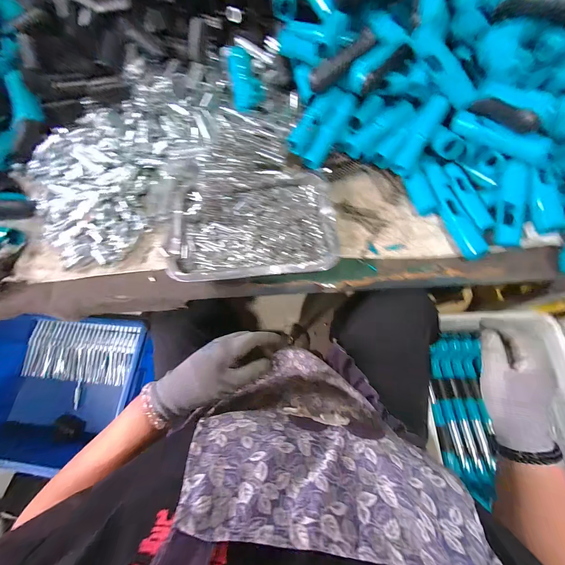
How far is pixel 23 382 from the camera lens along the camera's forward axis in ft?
2.063

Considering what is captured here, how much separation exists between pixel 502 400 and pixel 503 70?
17.66 inches

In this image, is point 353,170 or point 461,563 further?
point 353,170

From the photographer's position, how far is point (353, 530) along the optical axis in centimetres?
16.4

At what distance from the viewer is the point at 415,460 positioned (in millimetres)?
221

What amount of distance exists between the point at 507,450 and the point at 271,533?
0.310m

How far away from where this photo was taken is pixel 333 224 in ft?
1.222

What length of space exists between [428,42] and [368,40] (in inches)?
3.34

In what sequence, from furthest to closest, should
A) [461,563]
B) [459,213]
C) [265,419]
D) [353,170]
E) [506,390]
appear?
[353,170] > [459,213] > [506,390] > [265,419] > [461,563]

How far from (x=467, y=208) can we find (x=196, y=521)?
47.8 cm

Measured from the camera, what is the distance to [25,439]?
25.70 inches

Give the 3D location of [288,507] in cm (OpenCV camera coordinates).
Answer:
(0.5, 16.2, 17.5)

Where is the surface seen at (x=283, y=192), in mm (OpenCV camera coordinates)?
(2, -153, 413)

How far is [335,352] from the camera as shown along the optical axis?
1.540 feet

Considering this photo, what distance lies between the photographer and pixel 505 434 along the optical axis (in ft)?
0.959

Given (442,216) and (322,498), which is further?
(442,216)

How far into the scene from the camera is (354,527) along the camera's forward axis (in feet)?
0.545

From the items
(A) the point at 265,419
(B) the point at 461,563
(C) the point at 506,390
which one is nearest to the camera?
(B) the point at 461,563

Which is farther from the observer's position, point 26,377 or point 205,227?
point 26,377

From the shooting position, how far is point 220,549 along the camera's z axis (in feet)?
0.517

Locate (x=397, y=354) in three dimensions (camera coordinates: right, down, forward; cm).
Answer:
(21.2, 13.3, 44.9)

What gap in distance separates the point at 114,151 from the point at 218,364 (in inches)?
15.76

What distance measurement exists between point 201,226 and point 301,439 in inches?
12.78
